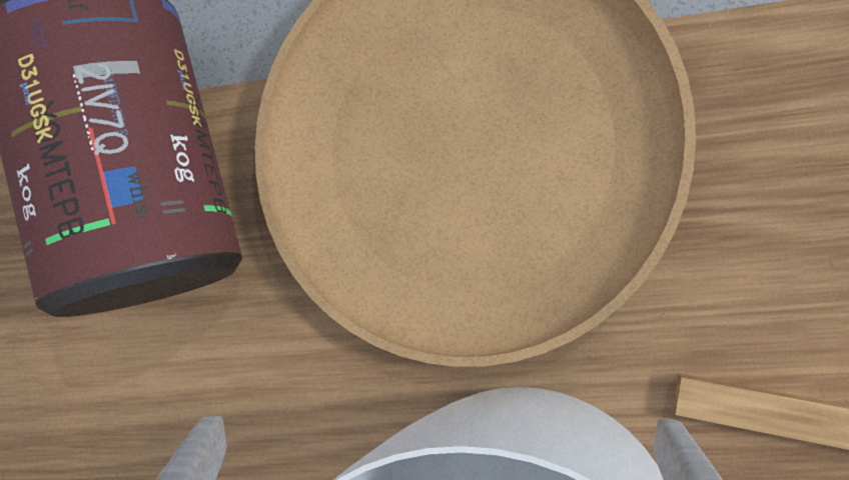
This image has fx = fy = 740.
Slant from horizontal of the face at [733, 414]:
0 degrees
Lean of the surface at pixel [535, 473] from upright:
90 degrees
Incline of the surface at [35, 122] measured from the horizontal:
1 degree
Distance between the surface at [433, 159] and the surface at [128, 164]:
4.4in
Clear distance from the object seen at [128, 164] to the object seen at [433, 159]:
0.5in
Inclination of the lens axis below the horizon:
77 degrees
